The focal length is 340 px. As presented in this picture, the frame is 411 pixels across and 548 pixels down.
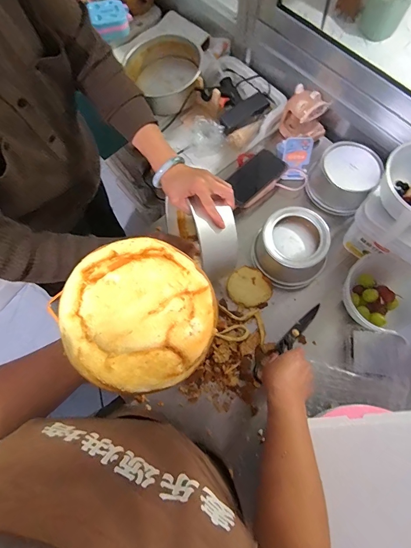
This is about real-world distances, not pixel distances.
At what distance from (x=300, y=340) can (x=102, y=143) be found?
652mm

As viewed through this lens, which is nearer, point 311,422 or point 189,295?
point 189,295

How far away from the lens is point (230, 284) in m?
0.723

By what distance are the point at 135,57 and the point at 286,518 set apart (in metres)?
1.024

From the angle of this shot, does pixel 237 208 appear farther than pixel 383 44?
No

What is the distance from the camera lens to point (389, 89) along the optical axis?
0.754 m

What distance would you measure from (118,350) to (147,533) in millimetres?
186

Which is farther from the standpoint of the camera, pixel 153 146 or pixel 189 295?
pixel 153 146

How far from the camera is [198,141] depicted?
0.835 m

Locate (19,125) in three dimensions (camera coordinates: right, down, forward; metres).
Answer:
(-0.263, -0.211, 0.488)

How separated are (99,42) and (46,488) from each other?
581 millimetres

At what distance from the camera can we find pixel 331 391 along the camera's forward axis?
2.132 feet

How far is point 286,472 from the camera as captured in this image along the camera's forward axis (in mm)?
423

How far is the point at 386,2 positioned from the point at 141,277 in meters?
2.311

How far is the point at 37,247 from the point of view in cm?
48.6

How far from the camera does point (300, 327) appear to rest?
688 millimetres

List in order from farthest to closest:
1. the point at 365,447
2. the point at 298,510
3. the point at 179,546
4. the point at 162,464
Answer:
the point at 365,447 > the point at 298,510 > the point at 162,464 > the point at 179,546

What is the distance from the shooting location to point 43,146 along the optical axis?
0.527m

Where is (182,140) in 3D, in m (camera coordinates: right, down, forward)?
(-0.056, -0.338, 0.855)

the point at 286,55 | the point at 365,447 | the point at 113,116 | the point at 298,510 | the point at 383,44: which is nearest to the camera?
the point at 298,510

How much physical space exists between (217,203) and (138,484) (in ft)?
1.437

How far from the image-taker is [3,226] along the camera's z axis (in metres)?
0.458

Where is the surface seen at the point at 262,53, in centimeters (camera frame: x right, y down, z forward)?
(15.5, -59.4, 90.2)
